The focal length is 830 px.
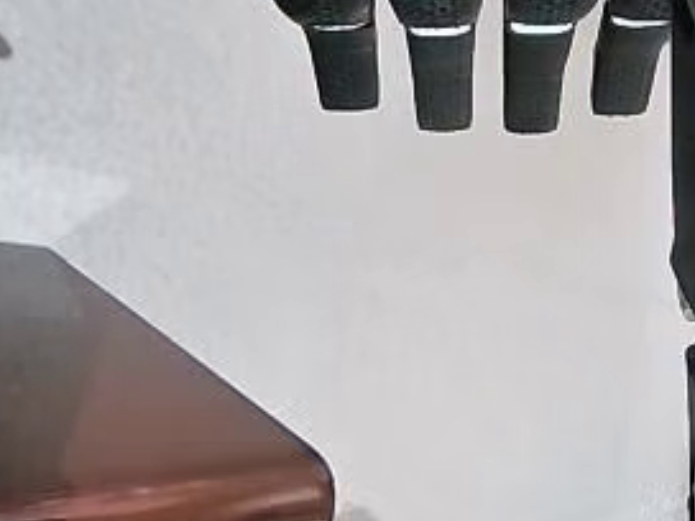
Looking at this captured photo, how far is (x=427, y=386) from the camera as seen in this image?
0.995 metres

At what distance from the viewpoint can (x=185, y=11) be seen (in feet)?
2.272

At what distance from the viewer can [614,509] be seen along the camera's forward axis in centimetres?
137.3

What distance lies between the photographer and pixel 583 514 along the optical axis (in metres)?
1.306

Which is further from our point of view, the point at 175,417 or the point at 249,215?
the point at 249,215

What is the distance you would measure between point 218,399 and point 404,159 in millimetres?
465

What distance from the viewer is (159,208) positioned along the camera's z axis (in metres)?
0.722

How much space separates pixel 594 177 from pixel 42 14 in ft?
2.551

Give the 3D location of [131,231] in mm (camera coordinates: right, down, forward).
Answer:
(-170, -26, 710)

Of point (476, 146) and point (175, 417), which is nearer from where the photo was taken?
point (175, 417)

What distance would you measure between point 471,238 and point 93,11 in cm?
50.9

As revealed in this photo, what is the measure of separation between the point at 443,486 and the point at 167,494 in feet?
2.368

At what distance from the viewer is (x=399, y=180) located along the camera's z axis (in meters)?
0.891

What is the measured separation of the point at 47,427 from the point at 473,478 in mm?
784

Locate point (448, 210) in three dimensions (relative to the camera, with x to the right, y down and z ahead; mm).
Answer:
(120, -59, 955)

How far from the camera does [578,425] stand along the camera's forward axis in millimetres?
1243

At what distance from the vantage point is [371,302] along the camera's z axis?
0.905 meters

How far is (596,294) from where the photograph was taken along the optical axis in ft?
3.960

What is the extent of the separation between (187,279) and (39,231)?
5.26 inches

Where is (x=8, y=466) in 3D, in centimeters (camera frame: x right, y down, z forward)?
(-12.8, 7.8, 35.7)

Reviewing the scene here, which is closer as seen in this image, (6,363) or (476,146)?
(6,363)
